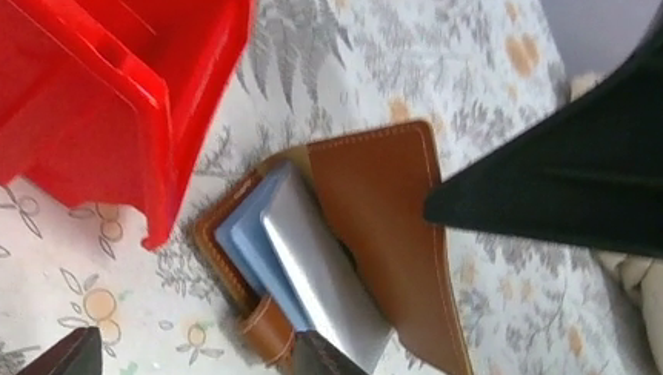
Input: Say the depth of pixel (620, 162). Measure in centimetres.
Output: 23.6 cm.
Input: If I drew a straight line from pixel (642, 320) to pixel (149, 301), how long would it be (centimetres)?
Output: 52.2 cm.
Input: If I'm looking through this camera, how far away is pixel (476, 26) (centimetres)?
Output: 57.3 cm.
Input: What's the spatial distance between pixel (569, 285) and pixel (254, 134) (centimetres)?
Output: 32.5 cm.
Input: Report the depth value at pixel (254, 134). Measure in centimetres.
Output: 31.3 cm.
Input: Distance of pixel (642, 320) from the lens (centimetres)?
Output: 62.7 cm.
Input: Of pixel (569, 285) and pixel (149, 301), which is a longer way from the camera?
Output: Pixel (569, 285).
